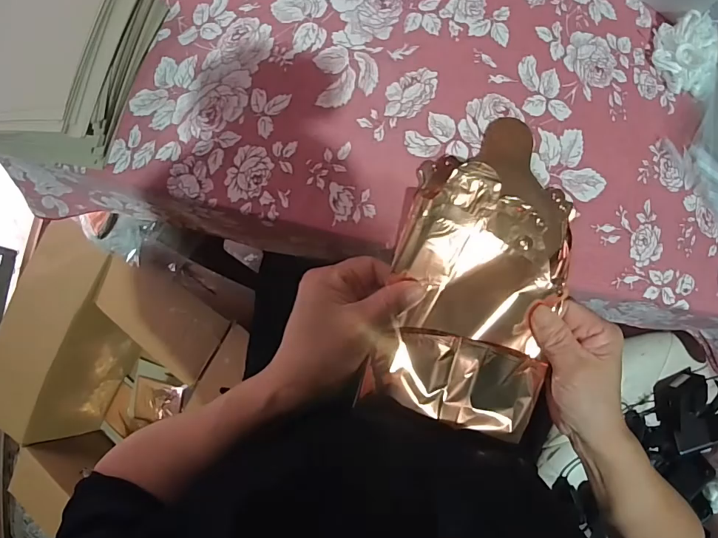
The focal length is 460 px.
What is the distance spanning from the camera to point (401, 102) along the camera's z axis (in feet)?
1.108

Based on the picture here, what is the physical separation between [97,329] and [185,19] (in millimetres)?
781

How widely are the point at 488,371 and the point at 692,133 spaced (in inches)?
11.49

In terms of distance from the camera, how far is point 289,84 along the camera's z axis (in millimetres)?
341

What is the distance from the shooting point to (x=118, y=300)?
0.814 metres

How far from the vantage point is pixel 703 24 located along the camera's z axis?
0.299 m

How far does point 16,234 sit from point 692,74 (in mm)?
1803

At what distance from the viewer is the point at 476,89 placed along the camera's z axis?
33.8cm

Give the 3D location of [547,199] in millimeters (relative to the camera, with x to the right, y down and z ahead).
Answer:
(142, -50, 320)

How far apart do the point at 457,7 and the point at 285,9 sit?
6.09 inches

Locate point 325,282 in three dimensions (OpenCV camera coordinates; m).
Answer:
(-0.022, 0.009, 0.306)

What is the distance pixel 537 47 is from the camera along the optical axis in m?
0.340

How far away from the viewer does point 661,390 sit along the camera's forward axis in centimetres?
59.8

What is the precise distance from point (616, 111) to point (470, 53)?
0.139m

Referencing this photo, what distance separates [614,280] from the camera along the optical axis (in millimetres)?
314

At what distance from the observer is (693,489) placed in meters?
0.564

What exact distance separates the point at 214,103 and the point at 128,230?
42.8 centimetres

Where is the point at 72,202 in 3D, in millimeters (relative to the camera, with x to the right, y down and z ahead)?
(-351, -70, 471)
